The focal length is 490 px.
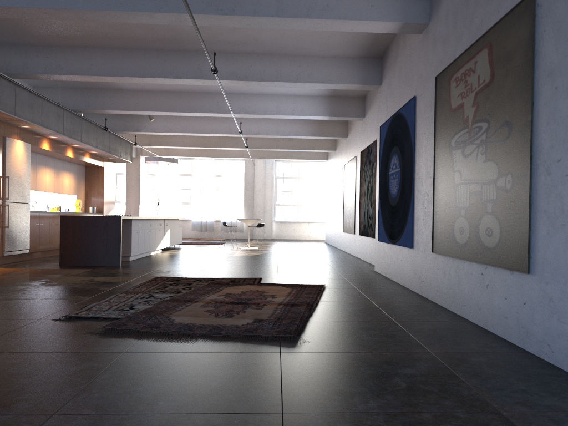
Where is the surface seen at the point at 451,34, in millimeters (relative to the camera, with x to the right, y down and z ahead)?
(1618, -2093, 5438)

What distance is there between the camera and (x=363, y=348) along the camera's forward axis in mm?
3674

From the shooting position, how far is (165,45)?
28.3 feet

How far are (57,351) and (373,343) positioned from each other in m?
2.31

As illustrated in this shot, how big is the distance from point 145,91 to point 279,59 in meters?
4.29

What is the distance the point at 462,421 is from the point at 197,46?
7917 millimetres

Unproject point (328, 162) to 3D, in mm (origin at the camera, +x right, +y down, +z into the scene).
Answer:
(976, -2536, 20257)

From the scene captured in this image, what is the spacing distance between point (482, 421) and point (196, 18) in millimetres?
5666

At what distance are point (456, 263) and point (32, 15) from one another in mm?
5964

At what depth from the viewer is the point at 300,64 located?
9.01 m

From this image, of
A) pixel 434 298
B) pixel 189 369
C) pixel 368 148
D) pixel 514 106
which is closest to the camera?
pixel 189 369

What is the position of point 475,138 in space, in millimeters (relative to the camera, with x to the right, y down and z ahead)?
(1628, -814, 4686)

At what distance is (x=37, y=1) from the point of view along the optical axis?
5941 millimetres

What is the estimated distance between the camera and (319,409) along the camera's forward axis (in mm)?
2479

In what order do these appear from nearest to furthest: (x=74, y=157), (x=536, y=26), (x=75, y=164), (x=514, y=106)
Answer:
(x=536, y=26) → (x=514, y=106) → (x=74, y=157) → (x=75, y=164)

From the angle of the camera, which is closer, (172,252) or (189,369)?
(189,369)

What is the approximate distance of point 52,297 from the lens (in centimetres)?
572

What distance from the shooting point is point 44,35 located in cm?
821

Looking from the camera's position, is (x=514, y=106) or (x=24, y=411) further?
(x=514, y=106)

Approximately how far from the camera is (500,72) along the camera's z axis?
165 inches

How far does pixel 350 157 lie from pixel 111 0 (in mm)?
9012

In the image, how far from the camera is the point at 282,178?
2356cm

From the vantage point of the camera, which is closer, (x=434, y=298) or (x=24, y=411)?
(x=24, y=411)
